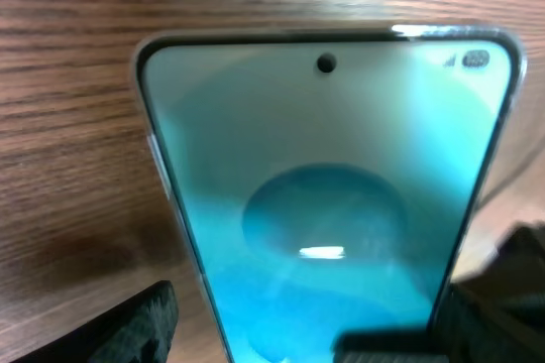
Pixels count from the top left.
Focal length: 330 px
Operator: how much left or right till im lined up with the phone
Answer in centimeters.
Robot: Right 0.3 centimeters.
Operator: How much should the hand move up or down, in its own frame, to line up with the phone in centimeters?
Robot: Up 5.3 centimeters.
